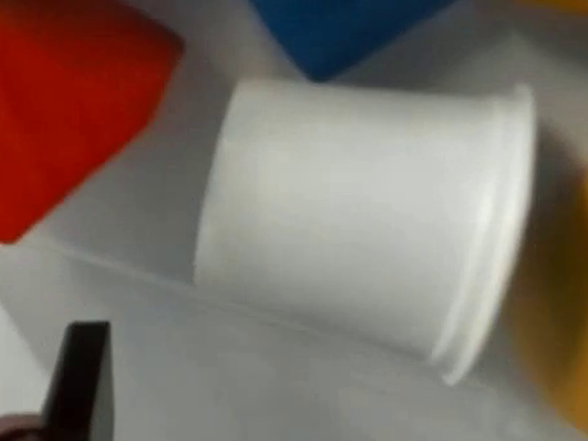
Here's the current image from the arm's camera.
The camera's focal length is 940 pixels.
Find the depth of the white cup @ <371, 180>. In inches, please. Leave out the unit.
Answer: 5.5
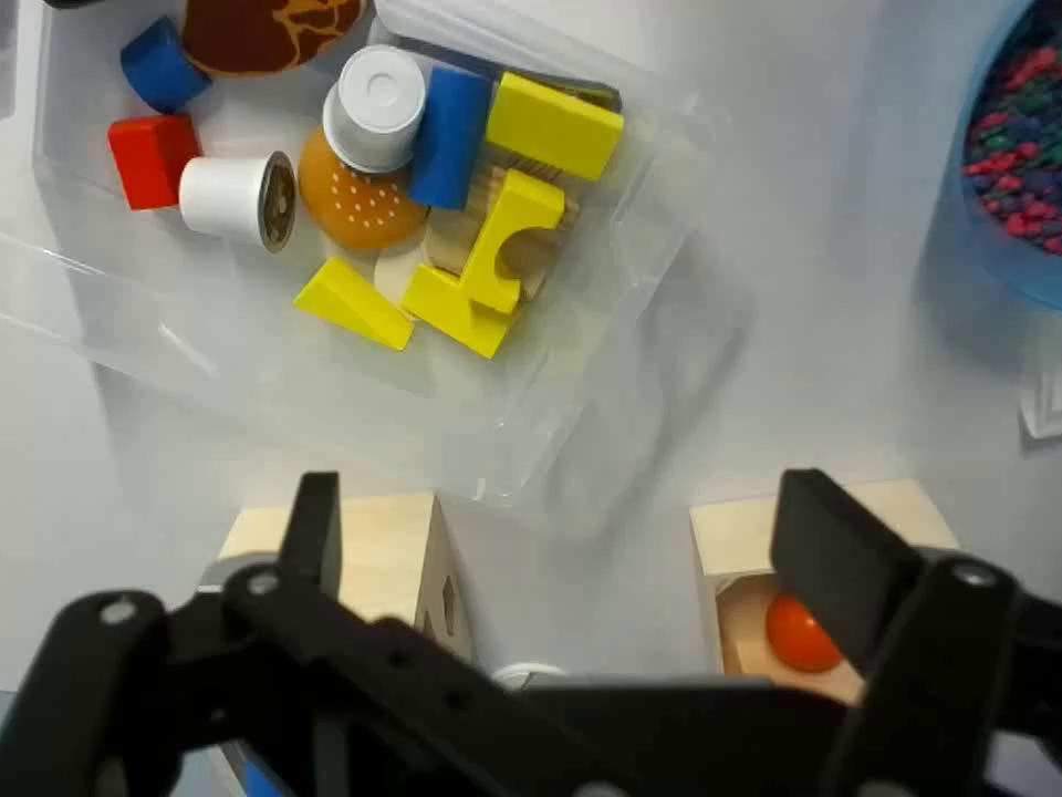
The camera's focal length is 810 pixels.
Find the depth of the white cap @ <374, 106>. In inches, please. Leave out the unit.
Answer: 13.8
